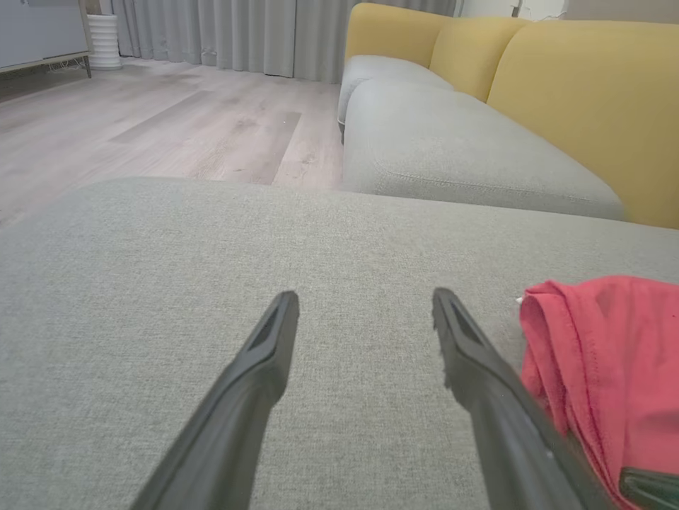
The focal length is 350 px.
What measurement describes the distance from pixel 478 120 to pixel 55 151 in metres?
1.562

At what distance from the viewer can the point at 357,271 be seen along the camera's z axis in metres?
0.285

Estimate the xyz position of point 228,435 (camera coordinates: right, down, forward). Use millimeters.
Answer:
(-20, 33, 62)

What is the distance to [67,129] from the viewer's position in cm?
160.6

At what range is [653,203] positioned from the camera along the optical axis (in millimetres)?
651

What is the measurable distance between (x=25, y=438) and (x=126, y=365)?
0.053 m

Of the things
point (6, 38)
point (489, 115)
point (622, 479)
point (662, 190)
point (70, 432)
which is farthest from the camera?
point (6, 38)

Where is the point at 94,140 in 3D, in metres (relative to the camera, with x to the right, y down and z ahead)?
(-1.041, -0.486, 1.530)

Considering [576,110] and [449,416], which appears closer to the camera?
[449,416]

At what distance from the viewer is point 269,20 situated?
3269mm

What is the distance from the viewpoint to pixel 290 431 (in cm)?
17.6

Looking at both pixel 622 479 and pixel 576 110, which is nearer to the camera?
pixel 622 479

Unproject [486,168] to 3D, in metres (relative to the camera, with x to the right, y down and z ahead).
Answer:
(0.288, -0.171, 0.666)

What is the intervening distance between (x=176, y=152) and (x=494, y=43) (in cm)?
145.6

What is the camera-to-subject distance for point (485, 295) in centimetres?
27.2

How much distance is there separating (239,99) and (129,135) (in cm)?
102.3

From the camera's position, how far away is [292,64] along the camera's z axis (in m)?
3.458

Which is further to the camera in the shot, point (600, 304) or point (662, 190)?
point (662, 190)

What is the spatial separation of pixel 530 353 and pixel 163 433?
0.206 metres

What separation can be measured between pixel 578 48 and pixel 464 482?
4.067 feet

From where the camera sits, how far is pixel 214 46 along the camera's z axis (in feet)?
11.127

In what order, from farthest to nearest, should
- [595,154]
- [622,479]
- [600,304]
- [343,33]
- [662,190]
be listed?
[343,33]
[595,154]
[662,190]
[600,304]
[622,479]

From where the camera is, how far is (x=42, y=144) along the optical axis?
145.3 centimetres
